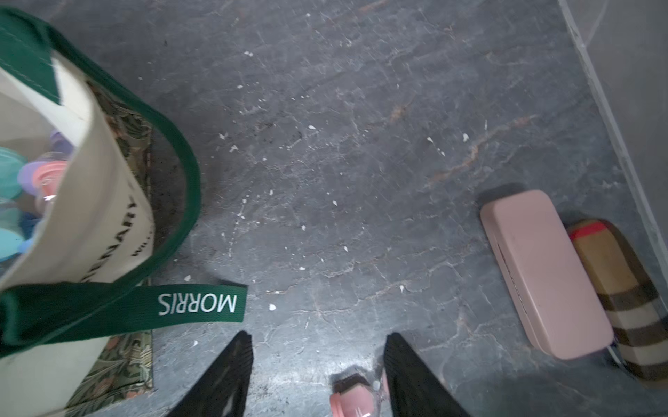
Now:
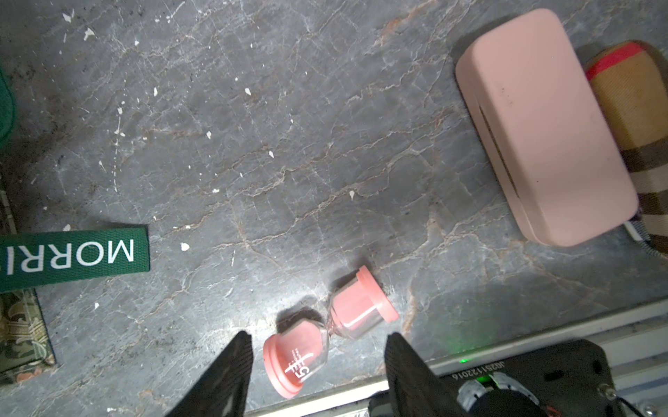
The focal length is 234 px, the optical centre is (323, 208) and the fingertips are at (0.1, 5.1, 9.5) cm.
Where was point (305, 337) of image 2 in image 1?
[363, 399]
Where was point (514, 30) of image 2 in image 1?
[521, 201]
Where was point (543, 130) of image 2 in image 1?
[542, 269]
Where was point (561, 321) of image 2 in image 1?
out of view
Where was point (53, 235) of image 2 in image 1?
[192, 286]
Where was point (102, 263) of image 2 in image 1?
[214, 311]
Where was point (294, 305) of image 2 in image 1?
[349, 370]
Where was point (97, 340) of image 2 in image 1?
[190, 373]
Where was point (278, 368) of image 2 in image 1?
out of view
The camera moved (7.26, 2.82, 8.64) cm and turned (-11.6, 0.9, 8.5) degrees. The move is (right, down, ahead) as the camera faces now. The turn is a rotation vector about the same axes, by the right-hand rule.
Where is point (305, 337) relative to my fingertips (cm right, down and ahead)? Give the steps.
Match in image 1: (363, 399)
Lens distortion: small
Corrected for the turn = (363, 399) rotated by (11.6, -0.9, -8.5) degrees = (376, 324)
Disparity in x = 376 - 305 = 71 px
Pixels from centre = 376 - 323 = 53 px
Depth = (focal length * move right - pixels from centre * move ahead) / disparity = (234 * 7.26 - 53 * 8.64) / 71 = (1698.84 - 457.92) / 71 = 1240.92 / 71 = 17.5 cm
Right of the camera ~ -1.3 cm
Down from the camera ~ 9.0 cm
From the fingertips = (right, down, depth) - fingertips = (-1.3, 9.0, 17.5) - (0.1, 5.1, 9.5) = (-1.4, 3.9, 8.0) cm
Between the fingers? no
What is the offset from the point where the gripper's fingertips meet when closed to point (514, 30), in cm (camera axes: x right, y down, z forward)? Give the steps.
Match in image 1: (521, 201)
Lens distortion: small, but non-square pixels can throw off triangulation
Depth by eye ~ 17.4 cm
Right of the camera ~ 14.3 cm
Down from the camera ~ -12.4 cm
From the fingertips = (right, down, depth) - fingertips = (14.3, -12.4, 17.4) - (0.1, 5.1, 9.5) = (14.2, -17.5, 7.9) cm
Between the fingers? no
